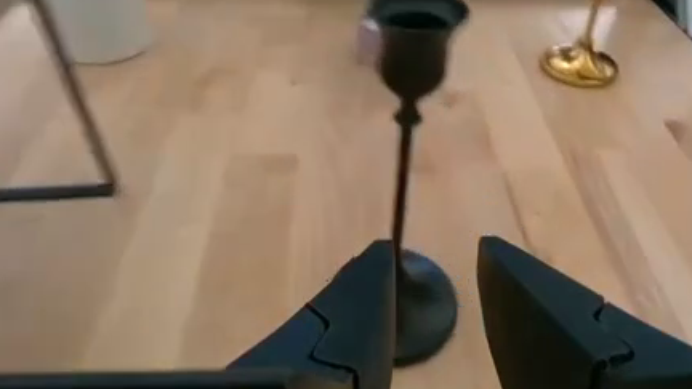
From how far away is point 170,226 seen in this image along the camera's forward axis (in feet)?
1.065

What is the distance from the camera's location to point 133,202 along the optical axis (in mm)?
340

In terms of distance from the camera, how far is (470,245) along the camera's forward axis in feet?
1.004

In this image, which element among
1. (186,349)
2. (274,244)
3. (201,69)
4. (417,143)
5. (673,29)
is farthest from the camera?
(673,29)

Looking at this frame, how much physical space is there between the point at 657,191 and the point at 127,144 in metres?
0.371

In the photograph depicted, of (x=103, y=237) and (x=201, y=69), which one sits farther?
(x=201, y=69)

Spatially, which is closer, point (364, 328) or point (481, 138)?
point (364, 328)

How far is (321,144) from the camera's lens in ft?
1.235

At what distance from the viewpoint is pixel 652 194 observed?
33.2 cm

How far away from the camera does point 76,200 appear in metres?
0.341

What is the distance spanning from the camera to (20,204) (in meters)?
0.341

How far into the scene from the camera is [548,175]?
0.347m

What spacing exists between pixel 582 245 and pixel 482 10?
317mm

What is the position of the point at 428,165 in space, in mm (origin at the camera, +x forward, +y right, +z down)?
(357, 58, -20)

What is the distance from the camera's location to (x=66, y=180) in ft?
1.166

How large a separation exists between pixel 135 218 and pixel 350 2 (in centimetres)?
33.1

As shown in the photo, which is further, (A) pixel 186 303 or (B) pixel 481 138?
(B) pixel 481 138

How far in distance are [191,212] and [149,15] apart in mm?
289

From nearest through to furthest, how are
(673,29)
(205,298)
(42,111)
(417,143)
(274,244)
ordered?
(205,298) → (274,244) → (417,143) → (42,111) → (673,29)

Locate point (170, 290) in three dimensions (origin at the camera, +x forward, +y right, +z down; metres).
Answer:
(0.291, -0.094, 0.052)

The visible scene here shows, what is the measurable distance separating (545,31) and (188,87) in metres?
0.342

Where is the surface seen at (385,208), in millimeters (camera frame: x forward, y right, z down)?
(329, 26, 9)

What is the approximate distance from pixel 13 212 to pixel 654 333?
36.6cm
